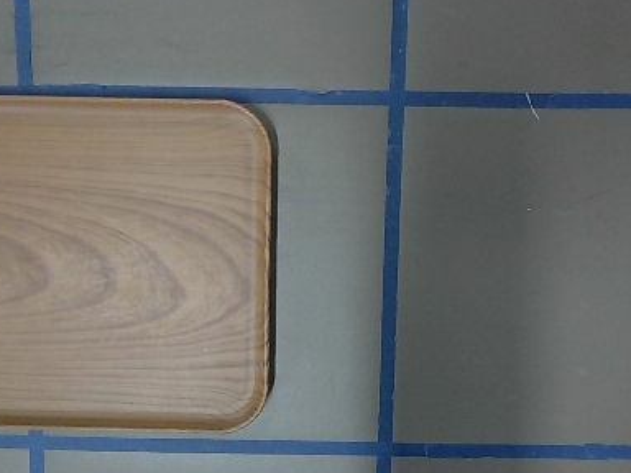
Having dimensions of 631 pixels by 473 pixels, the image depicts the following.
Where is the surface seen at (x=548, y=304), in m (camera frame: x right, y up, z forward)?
(0.157, -0.046, 0.514)

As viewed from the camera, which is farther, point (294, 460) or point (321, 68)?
point (294, 460)

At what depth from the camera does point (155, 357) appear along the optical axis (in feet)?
1.714

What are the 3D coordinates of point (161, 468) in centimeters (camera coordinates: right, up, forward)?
(-10.8, -16.3, 53.3)

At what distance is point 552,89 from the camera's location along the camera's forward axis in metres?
0.497

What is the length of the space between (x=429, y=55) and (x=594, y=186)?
0.458 feet

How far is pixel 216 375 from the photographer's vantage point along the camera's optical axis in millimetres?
523

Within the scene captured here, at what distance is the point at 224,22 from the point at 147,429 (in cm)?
28.1

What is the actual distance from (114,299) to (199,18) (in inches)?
7.69

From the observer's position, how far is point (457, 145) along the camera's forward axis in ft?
1.650

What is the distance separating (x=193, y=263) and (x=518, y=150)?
229 millimetres

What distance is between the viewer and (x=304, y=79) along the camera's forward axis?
50.0cm

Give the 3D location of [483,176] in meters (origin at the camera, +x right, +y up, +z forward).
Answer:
(0.112, 0.040, 0.505)

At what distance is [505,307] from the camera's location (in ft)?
1.691

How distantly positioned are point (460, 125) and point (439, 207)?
56 mm

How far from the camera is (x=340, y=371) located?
0.522 meters

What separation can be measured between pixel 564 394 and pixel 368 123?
229 mm

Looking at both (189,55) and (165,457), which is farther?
(165,457)

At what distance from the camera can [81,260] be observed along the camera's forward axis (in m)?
0.515

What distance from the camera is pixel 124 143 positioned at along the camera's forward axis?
506 millimetres
